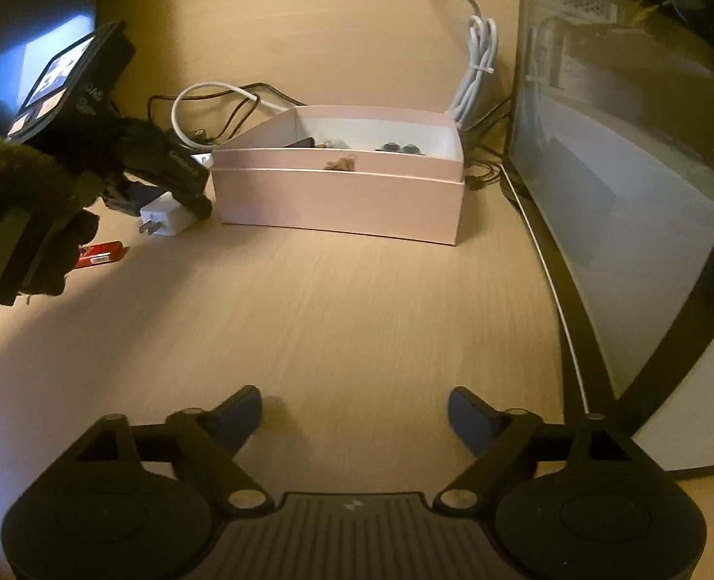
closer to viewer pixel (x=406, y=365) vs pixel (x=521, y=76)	pixel (x=406, y=365)
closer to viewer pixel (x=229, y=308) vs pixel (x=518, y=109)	pixel (x=229, y=308)
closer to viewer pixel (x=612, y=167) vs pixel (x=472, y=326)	pixel (x=612, y=167)
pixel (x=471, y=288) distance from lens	22.6 cm
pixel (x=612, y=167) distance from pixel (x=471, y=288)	11.9 cm
